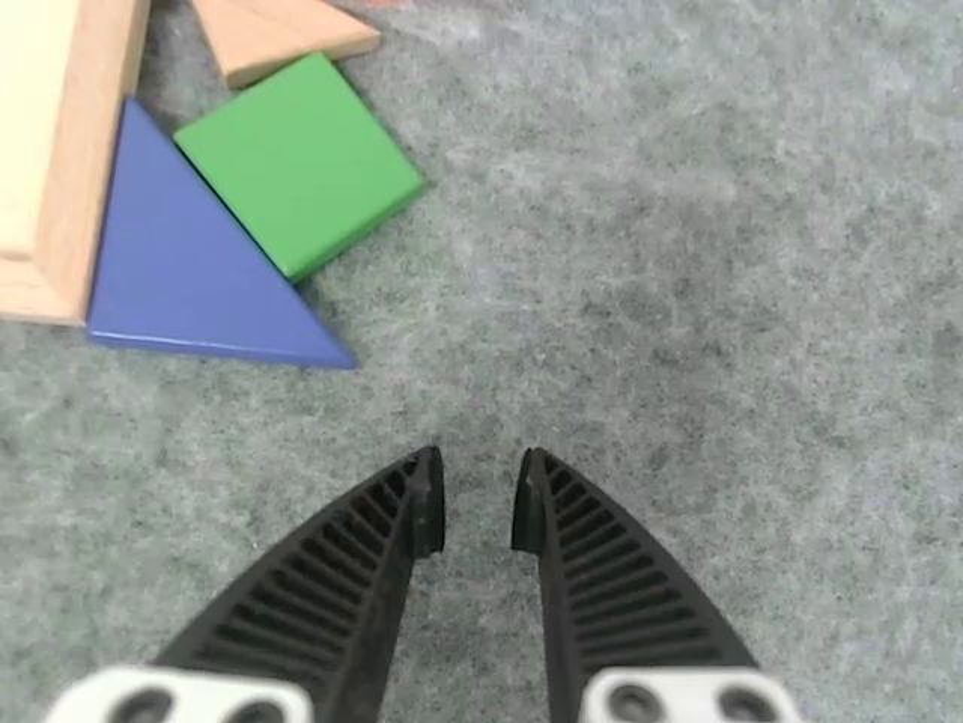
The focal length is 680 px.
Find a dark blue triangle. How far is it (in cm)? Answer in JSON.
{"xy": [188, 264], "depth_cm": 12.8}
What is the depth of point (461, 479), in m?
0.146
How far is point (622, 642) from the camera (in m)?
0.083
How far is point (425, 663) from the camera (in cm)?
13.8
